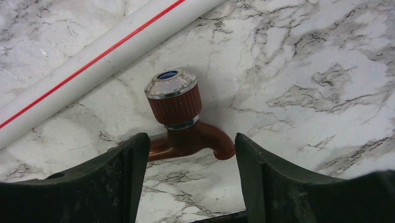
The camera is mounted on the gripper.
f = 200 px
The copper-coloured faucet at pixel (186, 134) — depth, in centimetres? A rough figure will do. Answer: 15 cm
